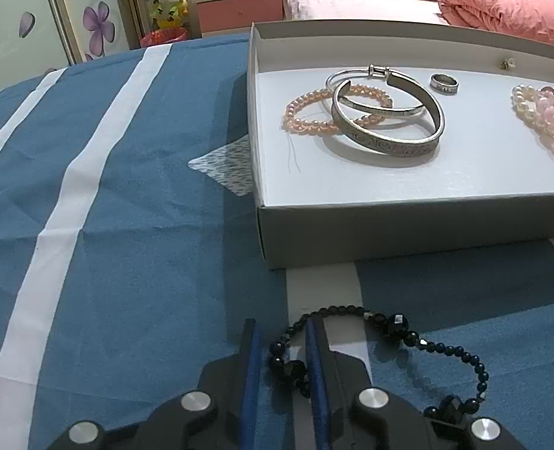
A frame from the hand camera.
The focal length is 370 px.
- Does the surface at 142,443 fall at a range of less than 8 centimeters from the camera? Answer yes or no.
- yes
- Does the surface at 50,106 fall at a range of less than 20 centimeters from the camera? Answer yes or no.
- no
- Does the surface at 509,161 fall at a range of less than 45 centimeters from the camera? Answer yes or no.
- yes
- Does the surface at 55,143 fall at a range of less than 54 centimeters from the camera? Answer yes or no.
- yes
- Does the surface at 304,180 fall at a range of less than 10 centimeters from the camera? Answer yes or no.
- no
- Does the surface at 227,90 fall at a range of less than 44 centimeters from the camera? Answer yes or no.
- yes
